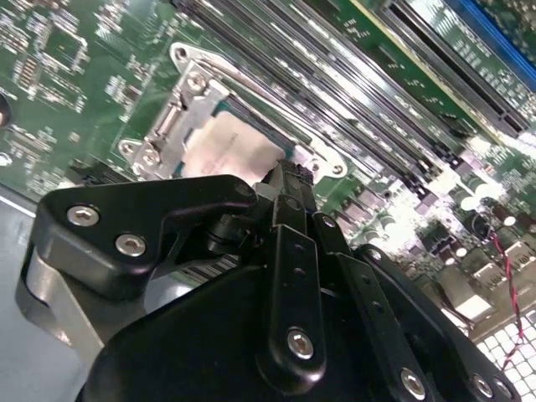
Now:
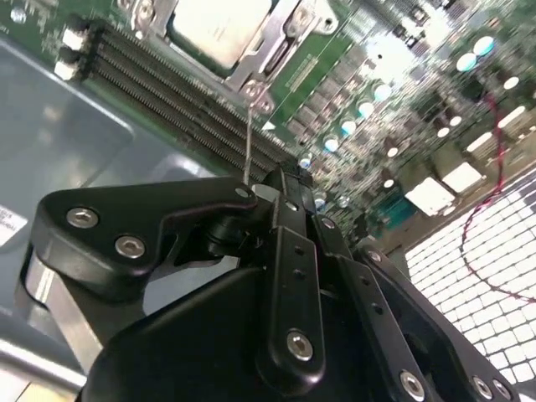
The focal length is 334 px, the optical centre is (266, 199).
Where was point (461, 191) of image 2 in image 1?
[472, 317]
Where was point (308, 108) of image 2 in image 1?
hidden
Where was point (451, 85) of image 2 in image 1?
[455, 218]
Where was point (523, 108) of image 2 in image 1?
[521, 243]
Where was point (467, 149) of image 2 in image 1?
[474, 275]
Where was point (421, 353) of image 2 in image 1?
on the gripper
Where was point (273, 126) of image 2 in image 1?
hidden
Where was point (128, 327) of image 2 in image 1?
on the gripper
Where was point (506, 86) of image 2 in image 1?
[505, 223]
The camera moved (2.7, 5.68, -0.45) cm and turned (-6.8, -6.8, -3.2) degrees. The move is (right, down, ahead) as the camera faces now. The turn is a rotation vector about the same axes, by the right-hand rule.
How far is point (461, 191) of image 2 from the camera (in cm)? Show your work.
Match in image 1: (472, 317)
Lens distortion: small
With the camera's turn undone = (472, 317) rotated by (6.8, 6.8, 3.2) degrees = (516, 295)
Shift in y = 295 - 191 = 104 px
Pixels from centre = 295 - 199 = 96 px
Depth = (focal length * move down - pixels from centre * move ahead) / shift = (334 * 5.68 - 96 * (-0.45)) / 104 = (1897.12 - (-43.2)) / 104 = 1940.32 / 104 = 18.7 cm
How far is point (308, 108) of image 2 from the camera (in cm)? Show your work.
Match in image 1: hidden, so can't triangulate
Depth by eye: about 19.0 cm
